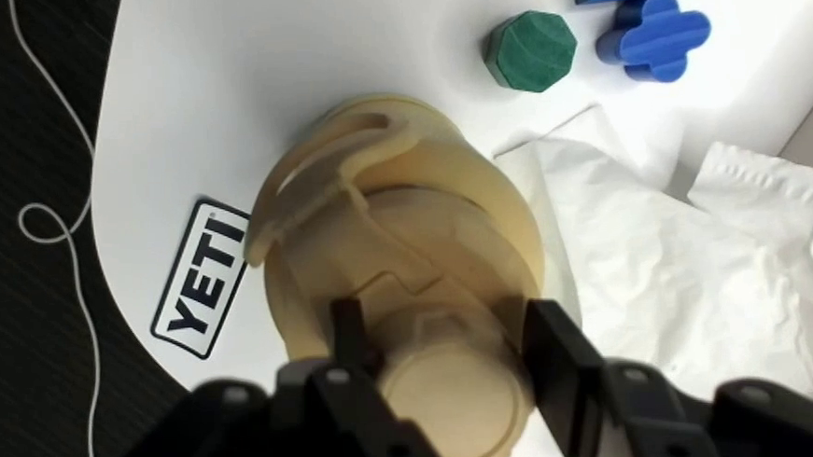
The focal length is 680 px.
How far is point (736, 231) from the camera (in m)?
0.352
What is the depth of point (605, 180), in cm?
37.0
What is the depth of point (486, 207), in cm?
19.7
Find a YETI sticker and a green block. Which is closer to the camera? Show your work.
YETI sticker: at (202, 277), depth ≈ 44.1 cm
Green block: at (532, 51), depth ≈ 34.4 cm
Compare the depths: 34.4 < 44.1
Closer: green block
